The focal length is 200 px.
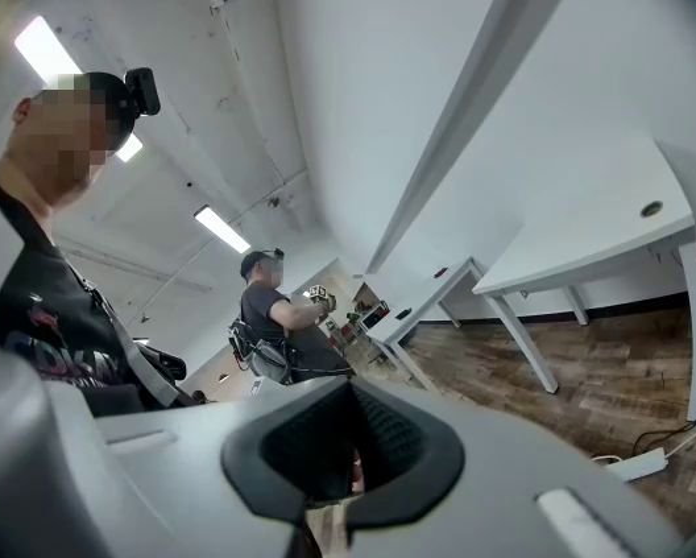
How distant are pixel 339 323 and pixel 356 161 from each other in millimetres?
4178

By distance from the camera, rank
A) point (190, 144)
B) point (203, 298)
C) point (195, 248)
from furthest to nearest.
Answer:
point (203, 298) → point (195, 248) → point (190, 144)

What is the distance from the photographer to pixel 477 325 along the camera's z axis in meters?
1.969

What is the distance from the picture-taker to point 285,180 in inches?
105.80

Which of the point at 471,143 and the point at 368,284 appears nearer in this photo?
the point at 471,143

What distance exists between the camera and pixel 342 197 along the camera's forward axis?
2438 mm

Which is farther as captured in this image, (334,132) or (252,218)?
(252,218)

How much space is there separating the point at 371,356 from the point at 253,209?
11.016 ft

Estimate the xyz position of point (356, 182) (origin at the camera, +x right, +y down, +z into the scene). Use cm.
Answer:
(8.6, -98.0, 191.2)

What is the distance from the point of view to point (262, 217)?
3.127 metres

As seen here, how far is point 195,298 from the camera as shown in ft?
12.286

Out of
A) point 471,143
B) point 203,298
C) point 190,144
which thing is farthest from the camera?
point 203,298

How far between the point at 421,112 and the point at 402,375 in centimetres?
254.3

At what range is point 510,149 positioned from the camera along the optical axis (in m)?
0.705

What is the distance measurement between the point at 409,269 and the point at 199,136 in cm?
285.1

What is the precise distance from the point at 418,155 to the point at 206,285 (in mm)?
4415

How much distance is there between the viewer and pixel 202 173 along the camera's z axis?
1.829 meters

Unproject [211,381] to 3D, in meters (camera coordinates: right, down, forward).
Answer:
(-3.454, 2.590, 4.134)

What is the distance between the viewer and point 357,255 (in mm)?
3547

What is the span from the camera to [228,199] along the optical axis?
94.55 inches

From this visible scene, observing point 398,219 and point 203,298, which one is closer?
point 398,219

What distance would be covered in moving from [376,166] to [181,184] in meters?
2.150

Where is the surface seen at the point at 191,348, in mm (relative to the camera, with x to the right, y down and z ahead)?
(-3479, 1547, 3643)
